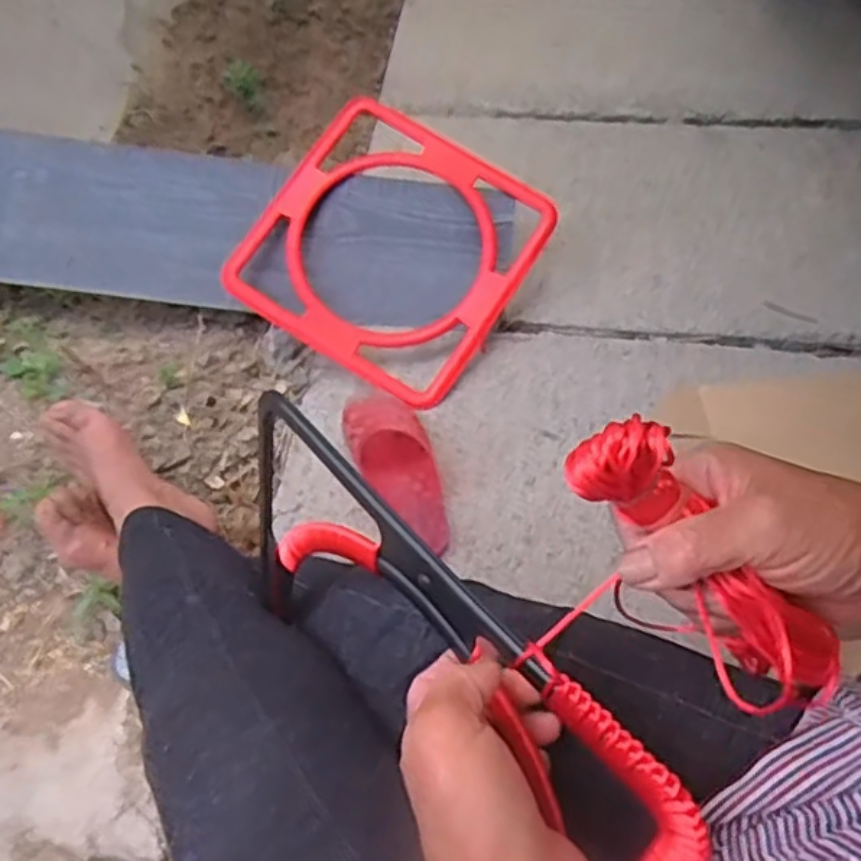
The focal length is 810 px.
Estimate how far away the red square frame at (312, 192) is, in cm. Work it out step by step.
Edge pixels: (281, 185), (498, 320)
Actual size across the line of sight ~ 33.6 cm
Size in pixels = sqrt((498 - 281)**2 + (320 - 185)**2) = 256 px
Distance = focal length * actual size / size in pixels = 810 * 33.6 / 256 = 106.3 cm
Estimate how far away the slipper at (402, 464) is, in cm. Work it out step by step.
Edge pixels: (362, 396), (442, 556)
Actual size across the line of sight ~ 20.7 cm
Size in pixels = sqrt((442 - 362)**2 + (556 - 396)**2) = 179 px
Distance = focal length * actual size / size in pixels = 810 * 20.7 / 179 = 93.7 cm
